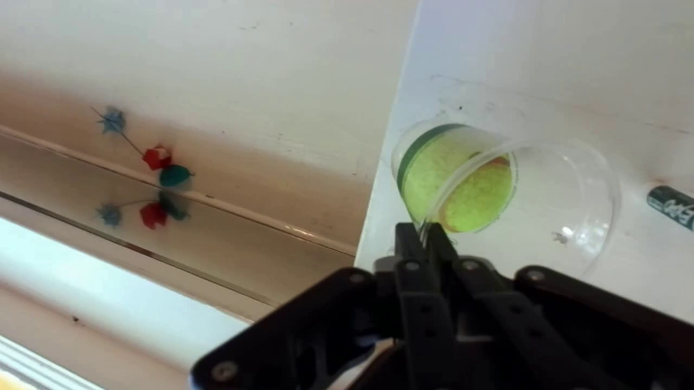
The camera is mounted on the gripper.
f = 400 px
Q1. Camera distance of the yellow-green ball near (479, 197)? A rough figure will do.
A1. Approximately 0.20 metres

Q2. depth from camera for point (132, 330)
A rough figure will do.
A2. Approximately 0.39 metres

Q3. Range to point (201, 220)? A rough figure will do.
A3. Approximately 0.69 metres

Q4. Between the yellow-green ball near (479, 197) and point (624, 27), how far is it? A rough figure will do.
A4. Approximately 0.18 metres

Q5. Depth reading at point (368, 279)? A rough figure will do.
A5. Approximately 0.12 metres

Q6. Guess how far point (591, 37) is from the lens. A rough figure will do.
A6. Approximately 0.28 metres

Q7. What's the z-distance of point (417, 309) from the camera? A rough figure will do.
A7. Approximately 0.10 metres

